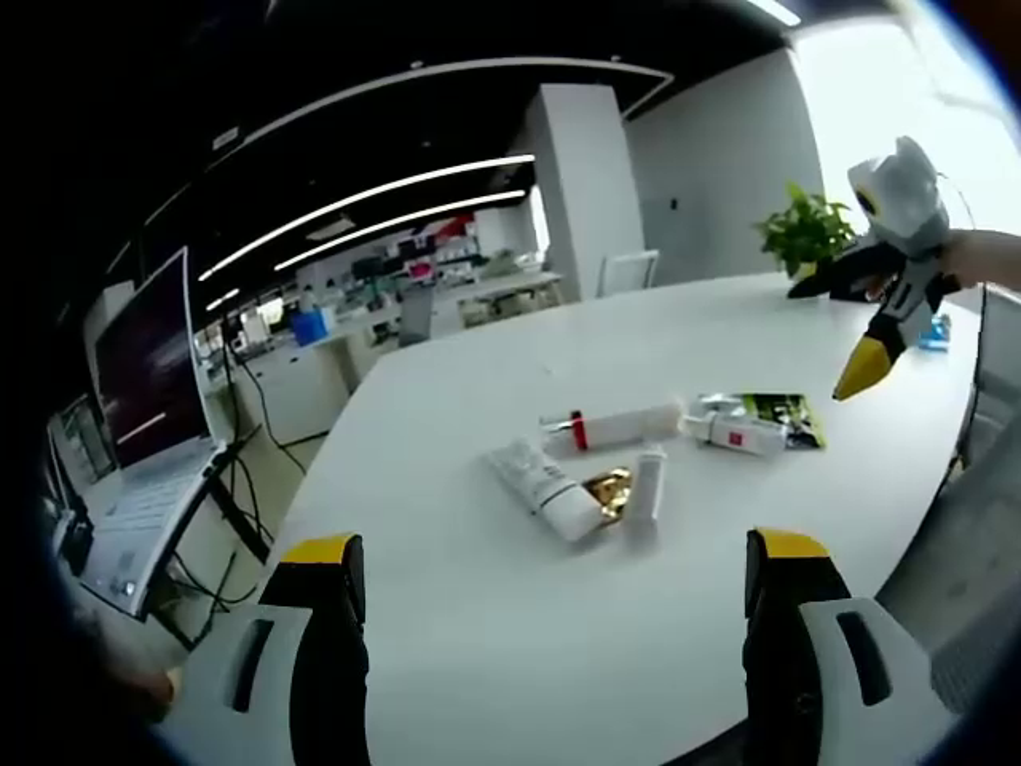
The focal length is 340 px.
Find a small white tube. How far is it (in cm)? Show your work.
Position in the image: (551, 493)
Endpoints: (530, 506), (561, 471)
Size in the image = sqrt((561 - 530)**2 + (506 - 471)**2) = 47 px
Physical size ~ 4.1 cm
Depth = focal length * physical size / size in the image = 340 * 4.1 / 47 = 29.7 cm
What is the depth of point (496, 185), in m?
4.681
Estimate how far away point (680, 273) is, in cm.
299.0
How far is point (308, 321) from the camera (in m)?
2.081
